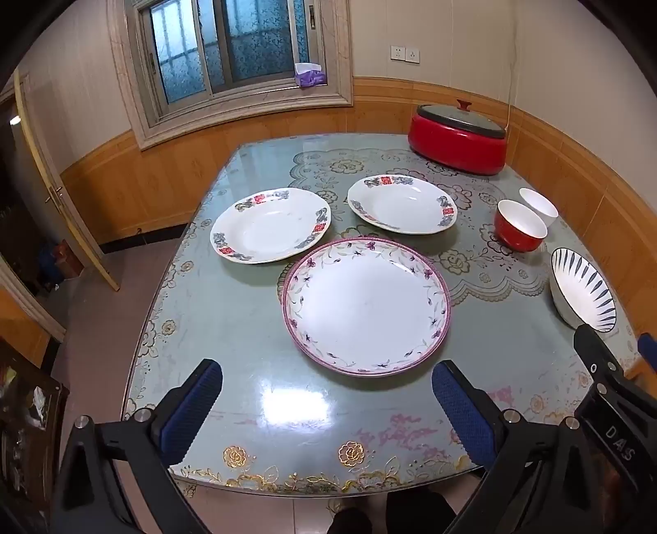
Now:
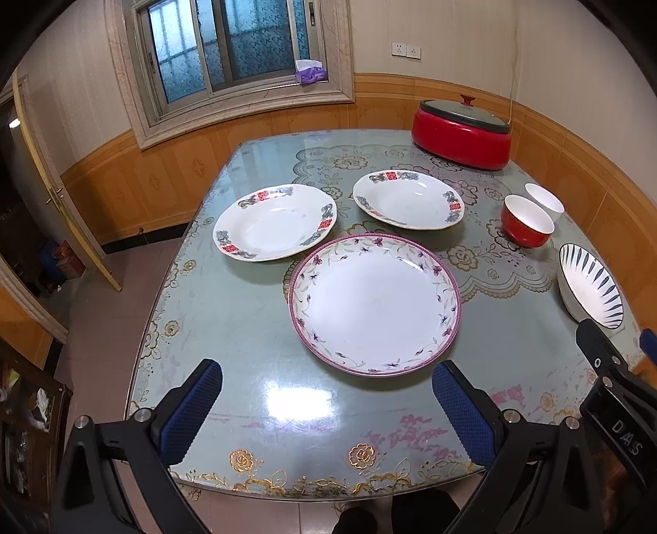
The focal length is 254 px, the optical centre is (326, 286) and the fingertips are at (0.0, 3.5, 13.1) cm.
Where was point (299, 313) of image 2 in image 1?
[292, 315]
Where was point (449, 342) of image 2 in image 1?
[438, 343]
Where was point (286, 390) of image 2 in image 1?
[279, 388]
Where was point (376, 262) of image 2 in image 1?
[368, 265]
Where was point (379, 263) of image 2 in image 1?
[371, 266]
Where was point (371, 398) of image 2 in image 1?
[361, 397]
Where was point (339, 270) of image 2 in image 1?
[332, 273]
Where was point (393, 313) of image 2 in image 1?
[383, 315]
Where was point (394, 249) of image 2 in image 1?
[386, 253]
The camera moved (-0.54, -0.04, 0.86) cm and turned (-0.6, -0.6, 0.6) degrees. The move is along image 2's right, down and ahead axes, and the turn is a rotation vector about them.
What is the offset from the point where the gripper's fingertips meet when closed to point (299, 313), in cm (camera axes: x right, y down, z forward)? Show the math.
In image 1: (292, 315)
Lens distortion: small
With the camera's turn undone = (292, 315) rotated by (0.6, 0.6, -0.6) degrees = (295, 313)
Shift in x = 295 - 299 = -4 px, too small to triangulate
Estimated depth ≈ 27.9 cm
Right of the camera = (x - centre x) × depth / focal length = (299 - 326) × 27.9 / 254 = -3.0 cm
Down from the camera = (y - centre y) × depth / focal length = (313 - 286) × 27.9 / 254 = 3.0 cm
Offset = (right, down, depth) - fingertips = (-3.0, 3.0, 27.9) - (0.0, 3.5, 13.1) = (-3.0, -0.5, 14.8) cm
Between the fingers? no
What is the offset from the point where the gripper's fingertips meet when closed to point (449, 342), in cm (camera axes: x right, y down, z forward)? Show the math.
In image 1: (438, 343)
Lens distortion: too large to triangulate
Estimated depth ≈ 23.5 cm
Right of the camera ≈ 12.7 cm
Down from the camera ≈ 5.7 cm
Offset = (right, down, depth) - fingertips = (12.7, 5.7, 23.5) - (0.0, 3.5, 13.1) = (12.7, 2.2, 10.4) cm
Between the fingers? no
